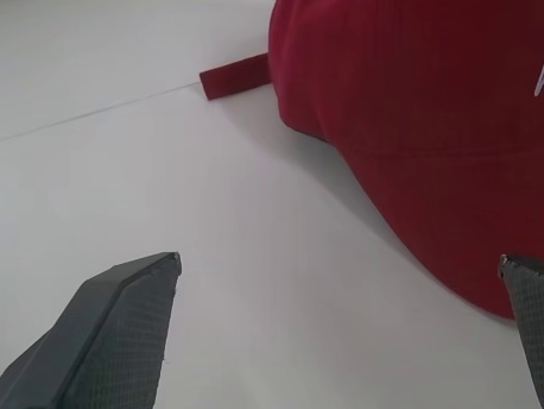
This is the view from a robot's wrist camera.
- lens-to-point at (278, 389) distance (cm): 17.9
- which farther the point at (128, 270) or the point at (524, 45): point at (524, 45)
- the point at (126, 113) depth from viewpoint (cm): 29.0
- estimated depth of the point at (539, 369) (cm): 8.2
- the point at (201, 68) distance from lens (cm): 31.4
- the point at (535, 156) depth value (cm): 20.8
- point-to-point distance the point at (126, 113)–the point at (535, 156) (cm): 22.4
- straight-line distance the point at (278, 389) to the point at (128, 270) (cm): 11.5
